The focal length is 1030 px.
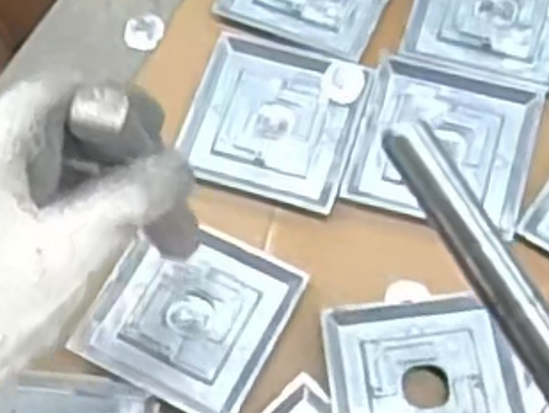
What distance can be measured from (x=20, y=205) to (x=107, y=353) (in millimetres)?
151

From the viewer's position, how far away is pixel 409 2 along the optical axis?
58.4 centimetres

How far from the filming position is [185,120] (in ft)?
1.831

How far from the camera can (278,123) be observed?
1.831 feet

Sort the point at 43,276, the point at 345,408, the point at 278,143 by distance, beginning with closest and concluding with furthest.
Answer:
the point at 43,276 < the point at 345,408 < the point at 278,143

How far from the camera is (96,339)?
506 millimetres

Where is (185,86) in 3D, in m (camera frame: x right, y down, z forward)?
(-0.049, -0.066, 0.566)

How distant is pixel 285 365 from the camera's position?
0.504 m

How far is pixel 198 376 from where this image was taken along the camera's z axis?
500 mm

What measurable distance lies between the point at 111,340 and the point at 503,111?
9.49 inches

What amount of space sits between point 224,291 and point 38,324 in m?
0.164

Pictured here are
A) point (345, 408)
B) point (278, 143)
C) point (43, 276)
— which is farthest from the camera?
point (278, 143)

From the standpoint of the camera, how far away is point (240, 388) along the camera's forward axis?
49.5 cm

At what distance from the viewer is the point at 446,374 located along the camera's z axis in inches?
19.42

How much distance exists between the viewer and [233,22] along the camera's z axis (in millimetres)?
584

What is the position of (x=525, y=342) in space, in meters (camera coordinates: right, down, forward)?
(0.087, 0.047, 0.362)

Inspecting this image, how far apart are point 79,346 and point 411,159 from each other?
0.691ft

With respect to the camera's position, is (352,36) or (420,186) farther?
(352,36)

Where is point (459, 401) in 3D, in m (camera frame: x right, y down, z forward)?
(0.086, 0.091, 0.486)

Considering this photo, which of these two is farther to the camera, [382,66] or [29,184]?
[382,66]

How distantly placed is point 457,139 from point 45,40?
0.795 ft

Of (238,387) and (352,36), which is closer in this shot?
(238,387)

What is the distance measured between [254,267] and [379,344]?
7.4 centimetres
